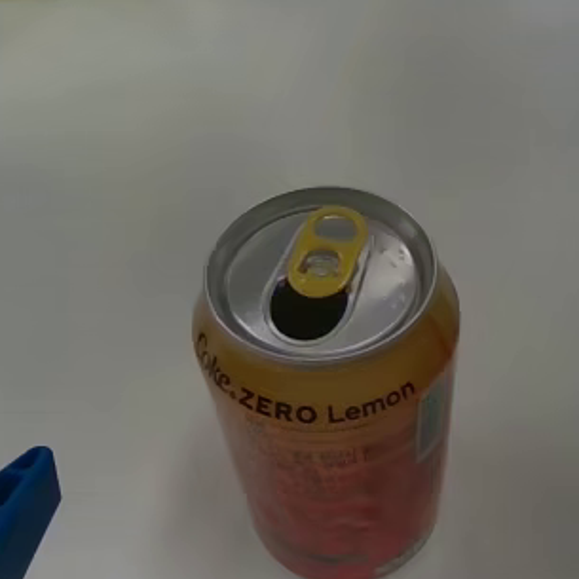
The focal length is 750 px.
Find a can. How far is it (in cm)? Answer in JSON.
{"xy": [327, 357], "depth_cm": 16.2}
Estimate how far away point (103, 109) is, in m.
0.442
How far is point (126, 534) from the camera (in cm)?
26.2
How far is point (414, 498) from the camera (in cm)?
20.9
